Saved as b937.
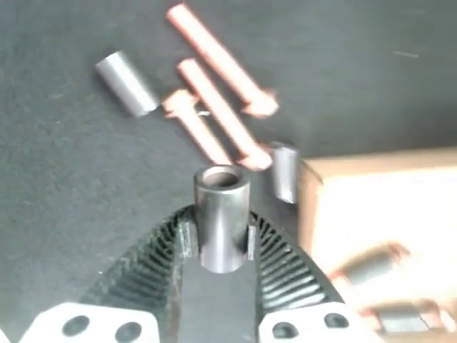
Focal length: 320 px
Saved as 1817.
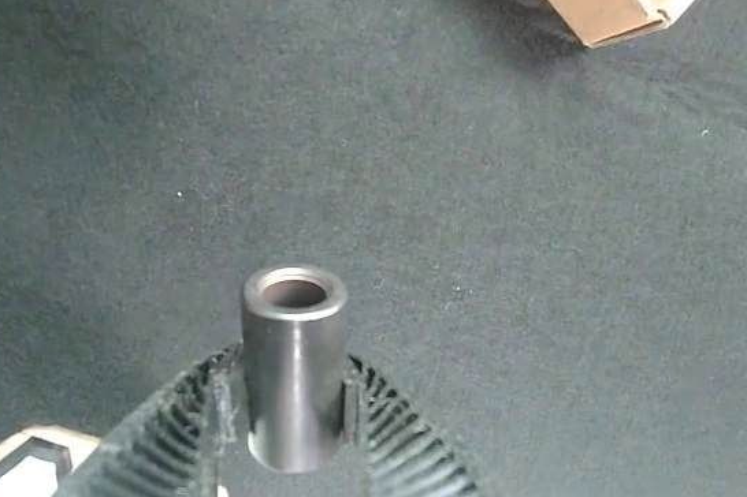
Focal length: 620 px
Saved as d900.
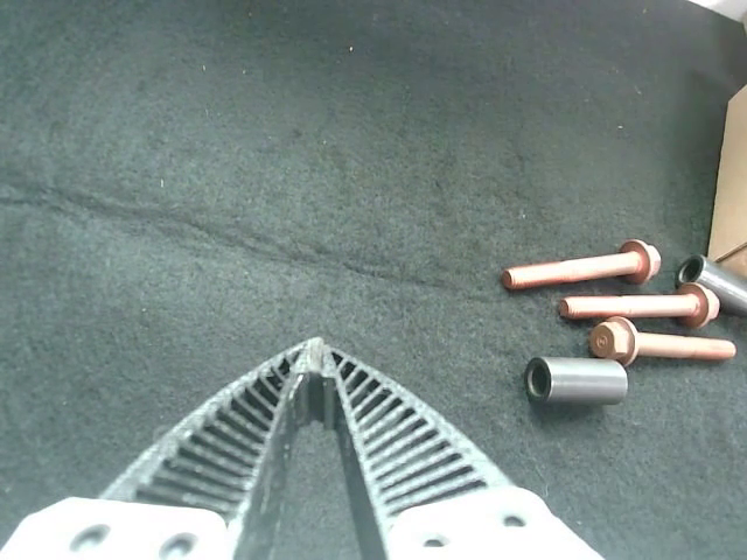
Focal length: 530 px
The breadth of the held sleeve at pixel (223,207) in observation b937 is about 1.9 cm.
